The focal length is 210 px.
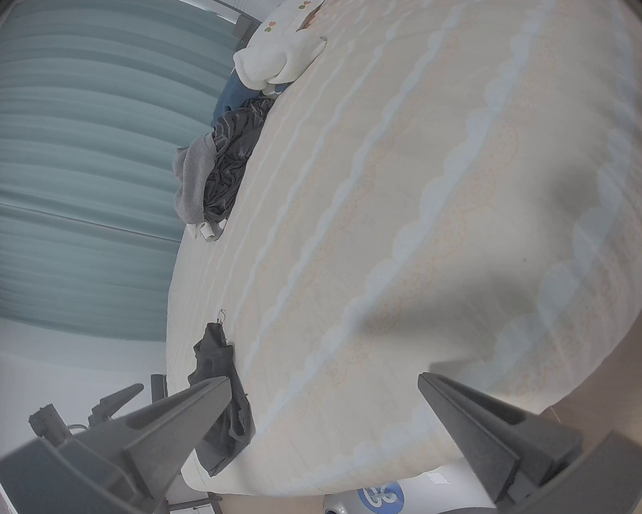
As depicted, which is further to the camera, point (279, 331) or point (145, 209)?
point (145, 209)

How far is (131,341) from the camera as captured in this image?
75.65 inches

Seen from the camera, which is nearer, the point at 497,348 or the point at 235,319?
the point at 497,348

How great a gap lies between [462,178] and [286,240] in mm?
168

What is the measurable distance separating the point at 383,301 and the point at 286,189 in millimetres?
182

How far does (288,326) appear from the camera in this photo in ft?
0.60

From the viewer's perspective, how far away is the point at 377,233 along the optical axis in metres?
0.14

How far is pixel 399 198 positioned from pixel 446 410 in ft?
0.39

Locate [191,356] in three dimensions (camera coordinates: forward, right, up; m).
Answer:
(0.492, -0.374, -0.277)

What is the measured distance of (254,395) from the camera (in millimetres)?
206

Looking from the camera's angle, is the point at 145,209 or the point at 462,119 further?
the point at 145,209

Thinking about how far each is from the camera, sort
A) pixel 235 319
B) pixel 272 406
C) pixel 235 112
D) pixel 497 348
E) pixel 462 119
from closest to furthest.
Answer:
1. pixel 497 348
2. pixel 462 119
3. pixel 272 406
4. pixel 235 319
5. pixel 235 112

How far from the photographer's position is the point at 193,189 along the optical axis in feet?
1.18

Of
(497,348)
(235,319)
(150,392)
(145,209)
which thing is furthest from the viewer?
(150,392)

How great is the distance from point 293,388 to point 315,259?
116 mm

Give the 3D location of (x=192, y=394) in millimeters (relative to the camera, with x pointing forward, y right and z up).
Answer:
(61, -50, -52)

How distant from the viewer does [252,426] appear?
0.648ft

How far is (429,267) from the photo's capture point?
0.10 m

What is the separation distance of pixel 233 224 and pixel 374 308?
13.23 inches

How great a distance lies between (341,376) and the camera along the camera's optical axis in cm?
12.9

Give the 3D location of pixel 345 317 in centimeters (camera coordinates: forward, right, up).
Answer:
(13.8, 1.7, -4.2)

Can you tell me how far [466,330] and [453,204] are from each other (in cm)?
6.5

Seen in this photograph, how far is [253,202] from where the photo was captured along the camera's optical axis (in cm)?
31.8
